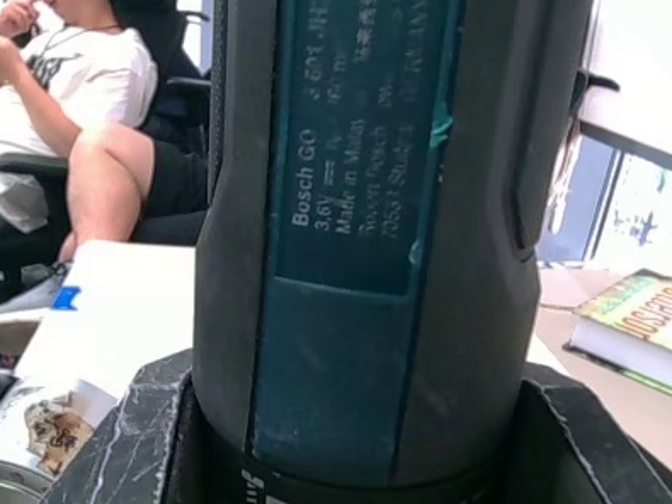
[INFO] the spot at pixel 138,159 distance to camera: 132.7 cm
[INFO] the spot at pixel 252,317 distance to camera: 6.5 cm
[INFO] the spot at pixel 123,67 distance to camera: 144.2 cm
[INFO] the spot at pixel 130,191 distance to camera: 128.9 cm
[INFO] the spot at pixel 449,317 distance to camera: 6.3 cm
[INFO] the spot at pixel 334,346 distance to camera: 6.3 cm
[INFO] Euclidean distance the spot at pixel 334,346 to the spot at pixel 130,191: 129.4 cm
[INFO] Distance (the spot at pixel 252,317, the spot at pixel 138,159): 133.2 cm
